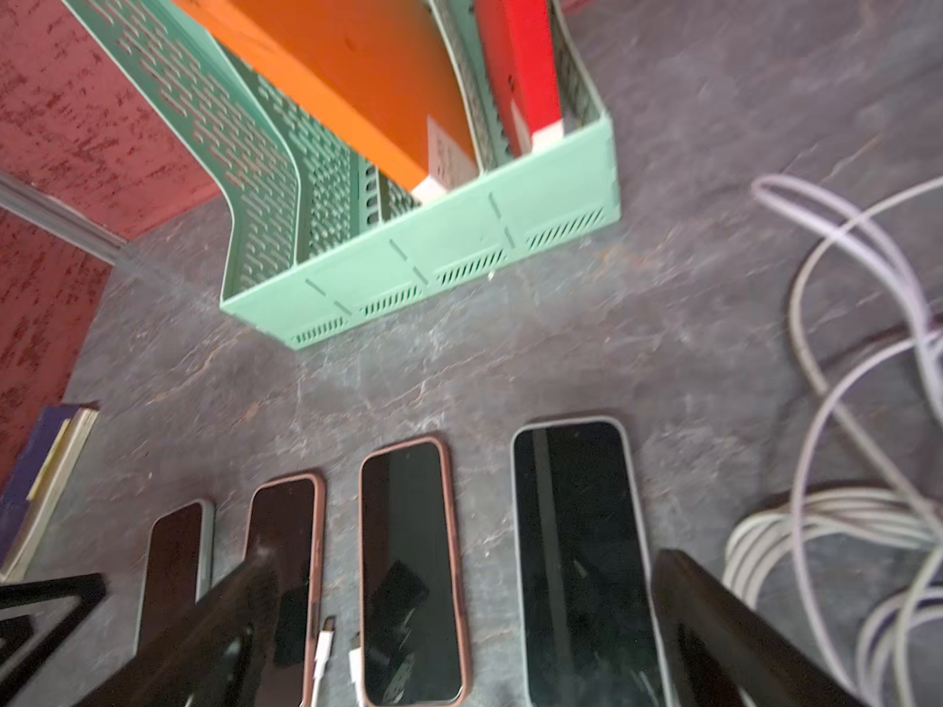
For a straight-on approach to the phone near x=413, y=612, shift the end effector 3.1 cm left and 17.0 cm down.
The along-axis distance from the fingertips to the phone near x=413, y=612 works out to 9.8 cm.
